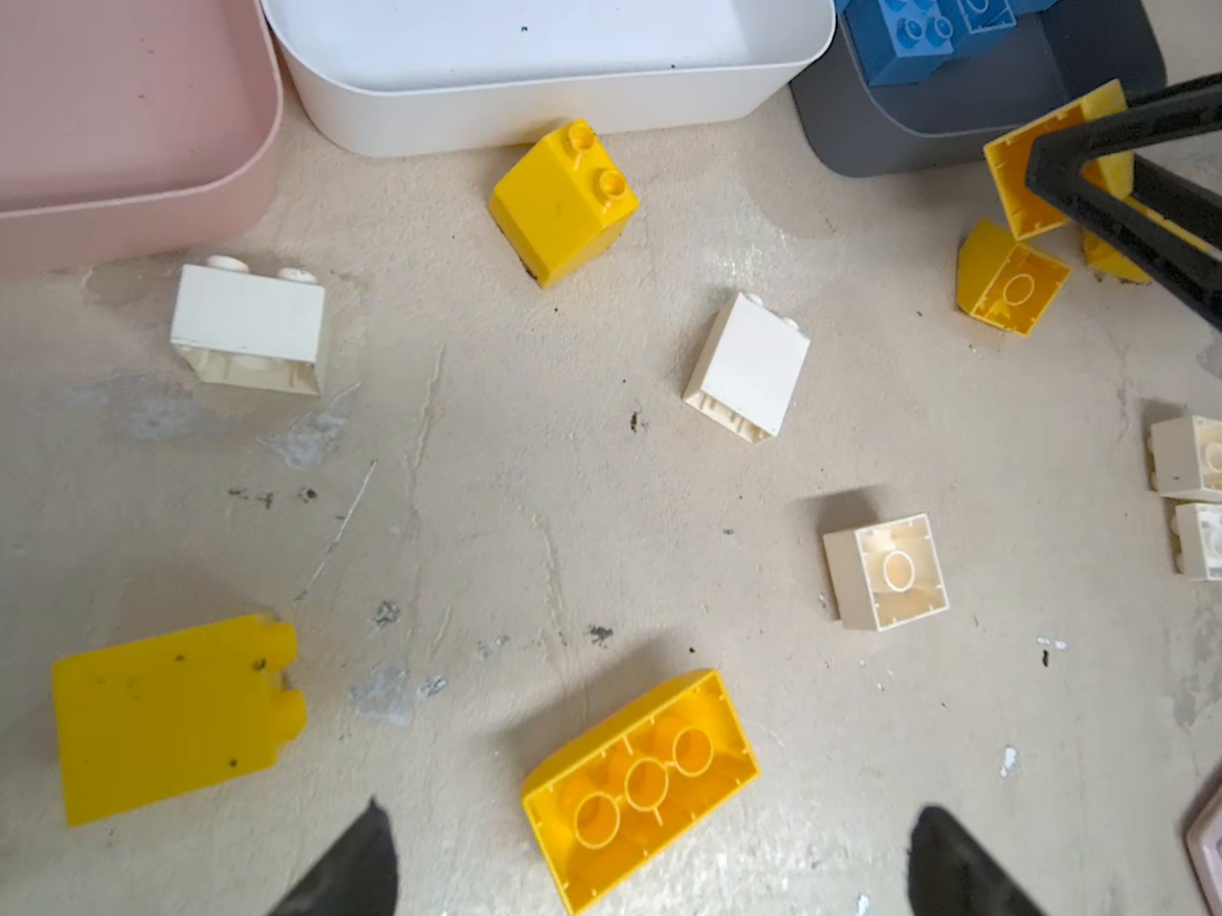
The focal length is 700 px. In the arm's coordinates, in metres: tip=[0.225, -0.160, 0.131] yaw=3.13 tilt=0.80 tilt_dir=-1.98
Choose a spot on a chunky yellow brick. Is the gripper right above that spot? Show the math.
Chunky yellow brick: pixel (1006, 186)
Going straight down, the gripper lands at: (492, 731)
Offset right in the picture: about 0.154 m
Offset up in the picture: about 0.161 m
Picture right, in the arm's axes = (cos(yaw), sin(yaw)) = (cos(3.13), sin(3.13)) = (-1.000, 0.012)
Picture up, in the arm's axes = (-sin(yaw), cos(yaw)) = (-0.012, -1.000)
Move = offset right * picture right + offset up * picture up = 0.154 * (-1.000, 0.012) + 0.161 * (-0.012, -1.000) = (-0.156, -0.159) m
Target = tip + move = (0.225, -0.160) + (-0.156, -0.159) = (0.069, -0.319) m
Length of the move = sqrt((-0.156)^2 + (-0.159)^2) = 0.223 m
Lined up (within 0.02 m)? 0.223 >= 0.02, so no
